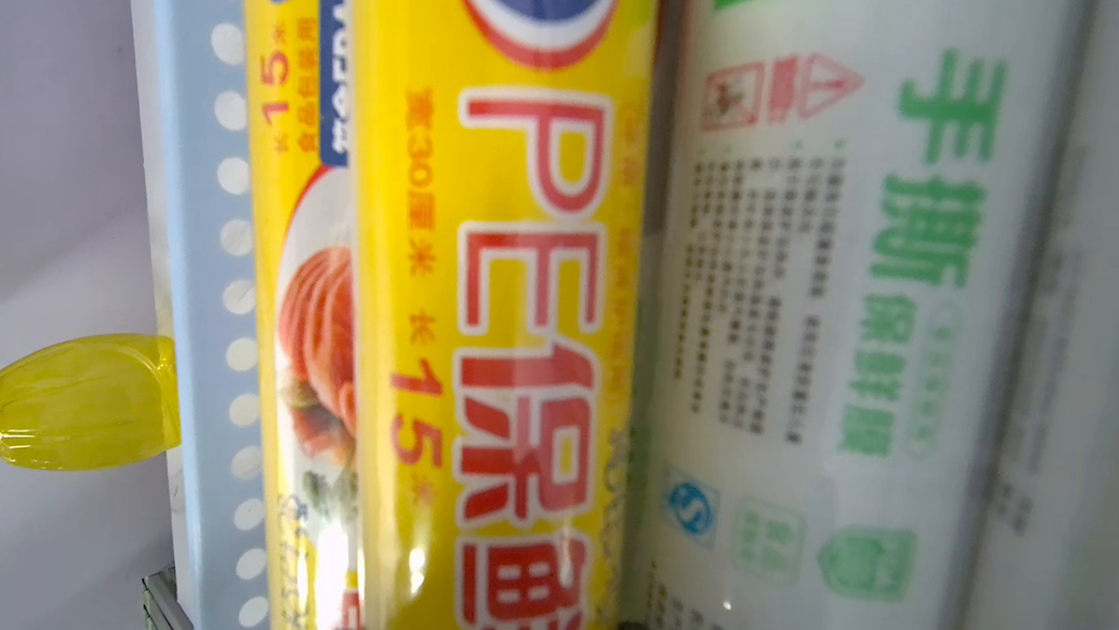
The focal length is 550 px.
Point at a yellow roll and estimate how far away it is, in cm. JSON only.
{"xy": [506, 338], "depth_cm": 6.4}
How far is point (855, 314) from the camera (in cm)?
7.0
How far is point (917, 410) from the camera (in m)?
0.069
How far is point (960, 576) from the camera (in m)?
0.068
